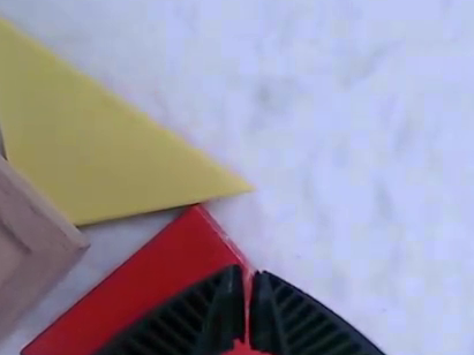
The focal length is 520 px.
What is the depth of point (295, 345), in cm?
10.4
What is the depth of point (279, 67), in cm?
15.4
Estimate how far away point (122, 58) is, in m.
0.156
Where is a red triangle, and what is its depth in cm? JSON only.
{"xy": [193, 249], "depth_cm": 15.1}
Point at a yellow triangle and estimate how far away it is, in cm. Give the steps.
Position in the image: (88, 149)
Edge pixels: (48, 196), (115, 96)
Size in pixels = √((115 - 48)² + (196 - 96)²) = 120 px
Actual size ≈ 3.6 cm
Depth = focal length × actual size / size in pixels = 520 × 3.6 / 120 = 15.6 cm
